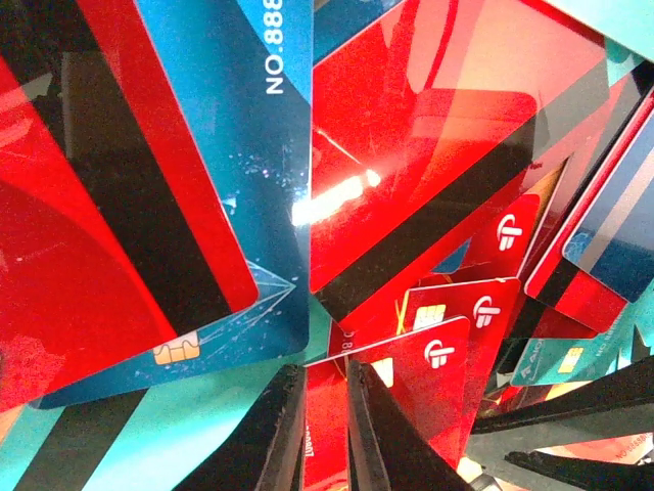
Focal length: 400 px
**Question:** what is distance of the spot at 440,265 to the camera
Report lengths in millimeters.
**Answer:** Depth: 98mm.

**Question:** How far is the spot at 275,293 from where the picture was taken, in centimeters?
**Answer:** Maybe 8.0cm.

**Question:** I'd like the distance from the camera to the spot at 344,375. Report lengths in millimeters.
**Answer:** Estimated at 102mm.

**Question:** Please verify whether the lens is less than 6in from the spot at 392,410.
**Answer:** yes

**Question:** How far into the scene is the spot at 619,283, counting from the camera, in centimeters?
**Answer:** 13.2cm from the camera.

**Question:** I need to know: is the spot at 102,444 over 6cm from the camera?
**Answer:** yes

